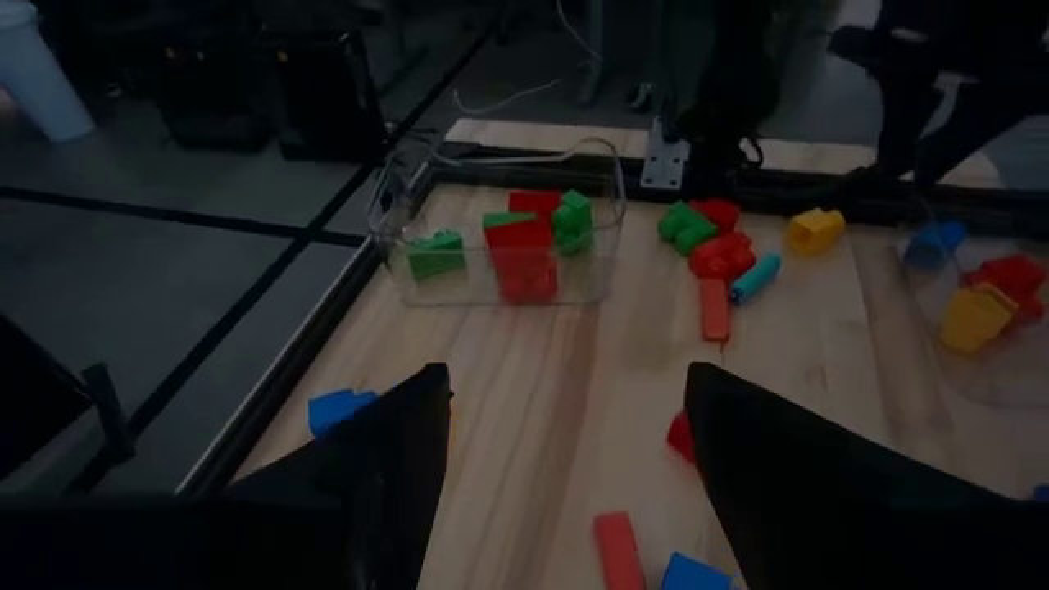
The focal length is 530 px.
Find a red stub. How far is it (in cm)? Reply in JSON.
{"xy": [723, 256], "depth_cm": 56.2}
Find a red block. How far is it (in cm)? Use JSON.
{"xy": [613, 531], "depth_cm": 37.8}
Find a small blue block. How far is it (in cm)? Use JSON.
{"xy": [330, 408], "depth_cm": 45.0}
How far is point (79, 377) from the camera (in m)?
1.637
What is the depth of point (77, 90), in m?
2.978
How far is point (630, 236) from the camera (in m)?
0.637
